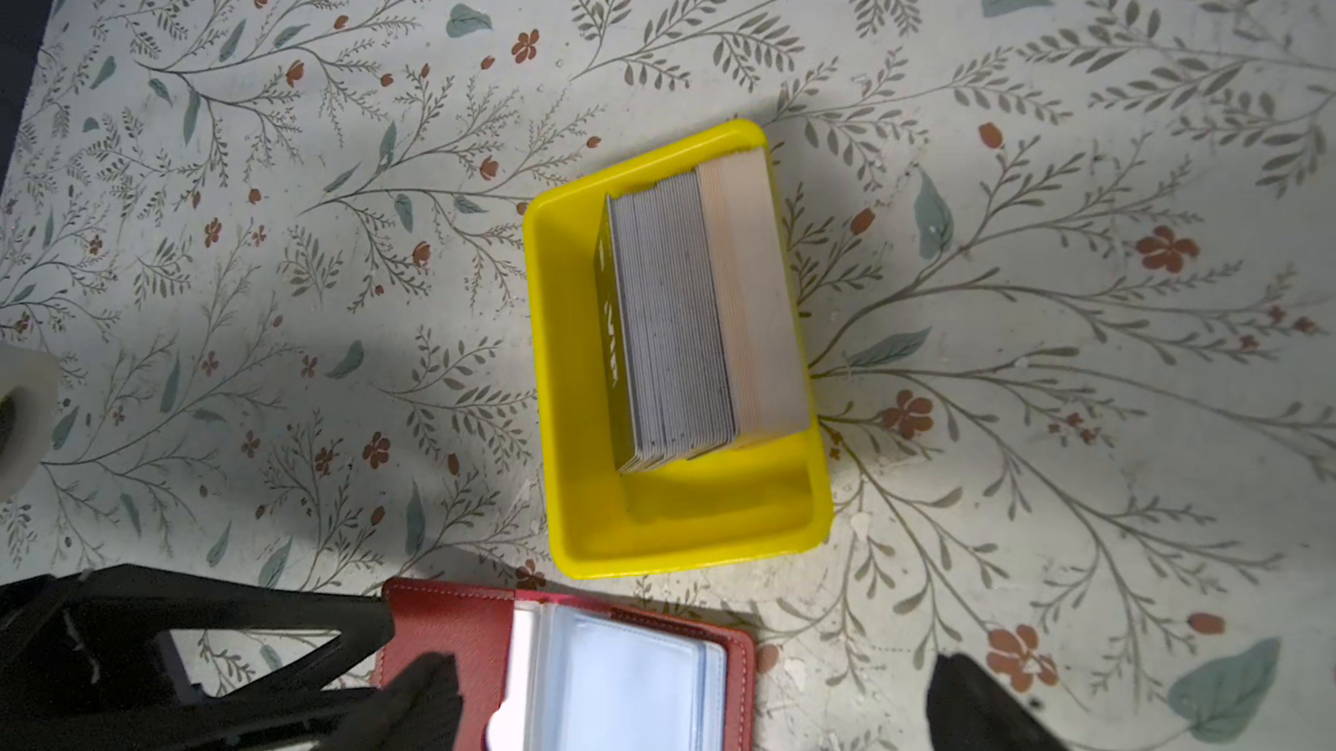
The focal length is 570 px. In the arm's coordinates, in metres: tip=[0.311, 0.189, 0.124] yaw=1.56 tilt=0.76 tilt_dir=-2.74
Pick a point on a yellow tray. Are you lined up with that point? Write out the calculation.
Yellow tray: at (743, 502)
Spot straight below the gripper: (805, 585)
Gap right in the image ≈ -0.021 m
Gap up in the image ≈ 0.027 m
Image right, in the arm's axes = (cos(yaw), sin(yaw)) = (cos(1.56), sin(1.56)) = (0.011, 1.000)
Image up, in the arm's axes = (-sin(yaw), cos(yaw)) = (-1.000, 0.011)
Move = gap right × image right + gap up × image up = -0.021 × (0.011, 1.000) + 0.027 × (-1.000, 0.011) = (-0.027, -0.021) m
Target = tip + move = (0.311, 0.189) + (-0.027, -0.021) = (0.284, 0.168) m
Length of the move = √((-0.027)² + (-0.021)²) = 0.034 m
Lined up (within 0.02 m)? 0.034 ≥ 0.02, so no
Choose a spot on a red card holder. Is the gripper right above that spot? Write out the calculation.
Red card holder: at (446, 617)
Spot straight below the gripper: (805, 585)
Gap right in the image ≈ -0.151 m
Gap up in the image ≈ -0.019 m
Image right, in the arm's axes = (cos(yaw), sin(yaw)) = (cos(1.56), sin(1.56)) = (0.011, 1.000)
Image up, in the arm's axes = (-sin(yaw), cos(yaw)) = (-1.000, 0.011)
Move = gap right × image right + gap up × image up = -0.151 × (0.011, 1.000) + (-0.019) × (-1.000, 0.011) = (0.017, -0.151) m
Target = tip + move = (0.311, 0.189) + (0.017, -0.151) = (0.328, 0.038) m
Length of the move = √(0.017² + (-0.151)²) = 0.152 m
Lined up (within 0.02 m)? 0.152 ≥ 0.02, so no
